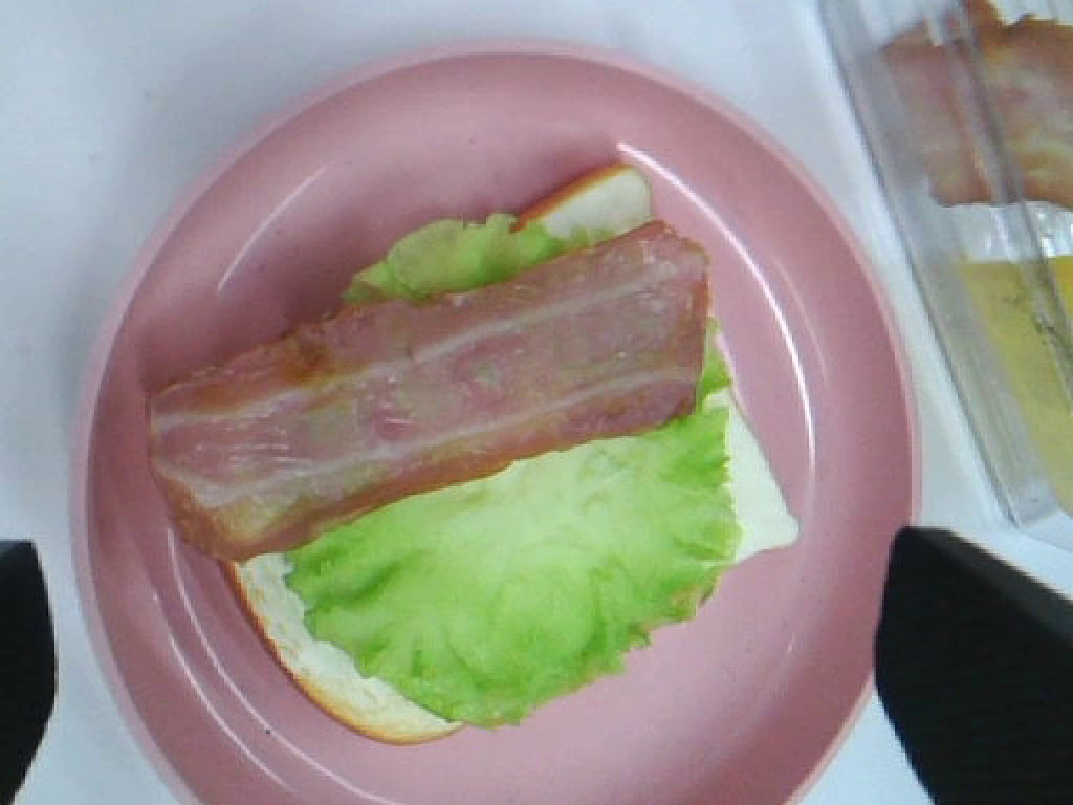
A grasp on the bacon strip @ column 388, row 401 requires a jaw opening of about 41 mm.
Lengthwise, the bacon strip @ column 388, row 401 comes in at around 130 mm.
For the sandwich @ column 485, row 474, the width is 128 mm.
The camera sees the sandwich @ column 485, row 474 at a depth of 235 mm.
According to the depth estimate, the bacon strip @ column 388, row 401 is 225 mm from the camera.
